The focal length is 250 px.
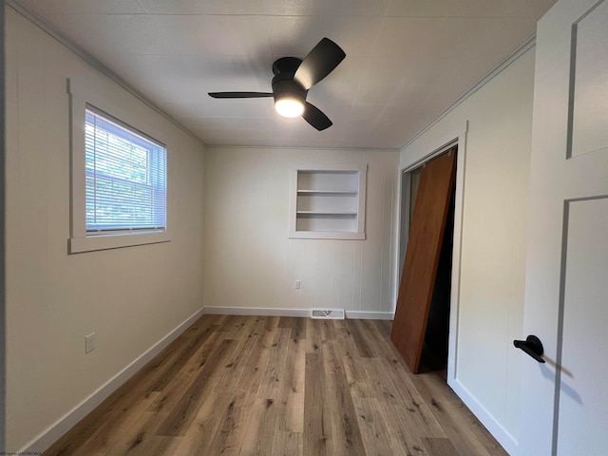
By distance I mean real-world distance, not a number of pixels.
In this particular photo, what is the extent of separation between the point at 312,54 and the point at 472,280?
183 cm

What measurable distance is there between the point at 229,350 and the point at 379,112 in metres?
2.77

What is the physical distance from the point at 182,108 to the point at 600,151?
2715mm

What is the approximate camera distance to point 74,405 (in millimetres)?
1580

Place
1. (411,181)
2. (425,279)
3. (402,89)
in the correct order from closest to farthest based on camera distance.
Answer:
(402,89), (425,279), (411,181)

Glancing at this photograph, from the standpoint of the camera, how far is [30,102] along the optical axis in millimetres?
1288

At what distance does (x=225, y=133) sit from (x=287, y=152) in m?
0.86

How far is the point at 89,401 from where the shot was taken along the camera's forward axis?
5.52 feet

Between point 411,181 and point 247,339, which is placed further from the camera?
point 411,181

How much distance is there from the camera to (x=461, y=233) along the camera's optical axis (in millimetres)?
1949

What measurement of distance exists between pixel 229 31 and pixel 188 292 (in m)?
2.75

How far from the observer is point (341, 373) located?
85.8 inches

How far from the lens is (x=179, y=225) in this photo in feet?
9.21

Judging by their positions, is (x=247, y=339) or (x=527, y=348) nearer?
(x=527, y=348)

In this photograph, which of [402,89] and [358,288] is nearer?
[402,89]

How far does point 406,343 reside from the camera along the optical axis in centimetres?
250

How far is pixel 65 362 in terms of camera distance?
4.94ft

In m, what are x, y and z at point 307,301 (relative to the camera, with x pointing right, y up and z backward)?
(0.05, -1.05, -3.49)

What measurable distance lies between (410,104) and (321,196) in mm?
1728

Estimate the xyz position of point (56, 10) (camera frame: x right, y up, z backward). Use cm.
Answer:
(-125, 109, -124)

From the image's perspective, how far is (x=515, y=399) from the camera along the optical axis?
1425 millimetres

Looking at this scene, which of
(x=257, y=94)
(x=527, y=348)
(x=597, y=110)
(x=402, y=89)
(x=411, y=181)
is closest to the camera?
(x=597, y=110)

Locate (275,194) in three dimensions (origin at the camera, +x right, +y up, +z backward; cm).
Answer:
(-39, 47, -346)
